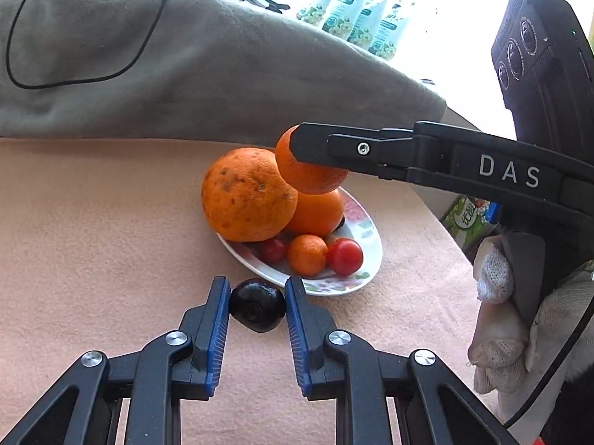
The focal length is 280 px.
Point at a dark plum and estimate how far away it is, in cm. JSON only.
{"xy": [258, 310], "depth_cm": 11.0}
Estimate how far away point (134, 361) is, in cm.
6.9
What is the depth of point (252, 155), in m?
0.20
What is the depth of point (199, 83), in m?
0.27
